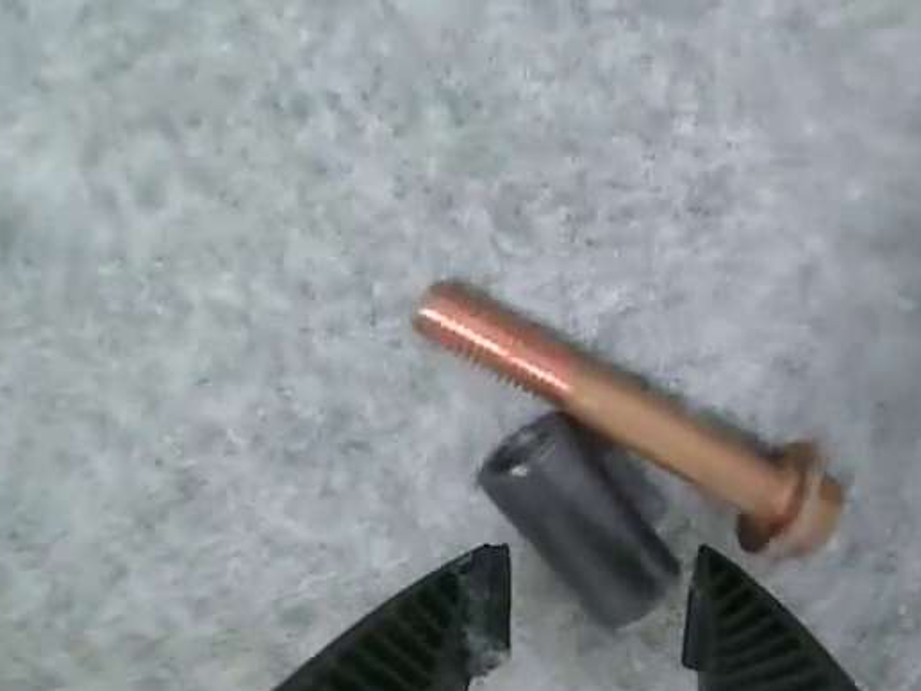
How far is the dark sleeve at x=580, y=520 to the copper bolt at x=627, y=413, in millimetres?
19
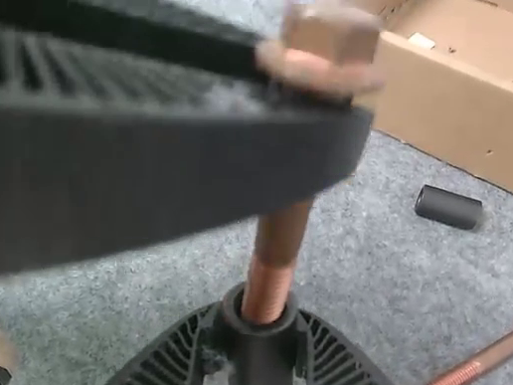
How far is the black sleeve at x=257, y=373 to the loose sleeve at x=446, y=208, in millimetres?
182
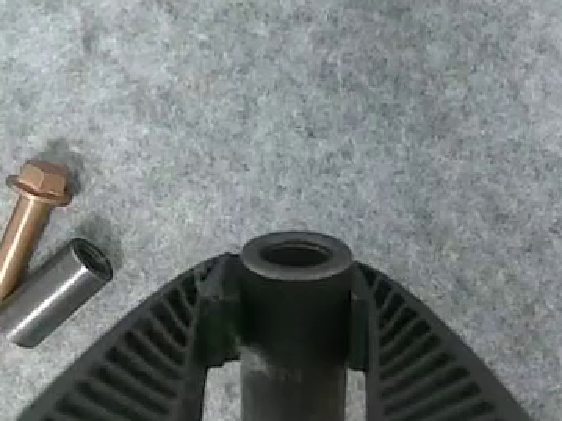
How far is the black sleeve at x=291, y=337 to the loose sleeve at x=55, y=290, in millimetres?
122
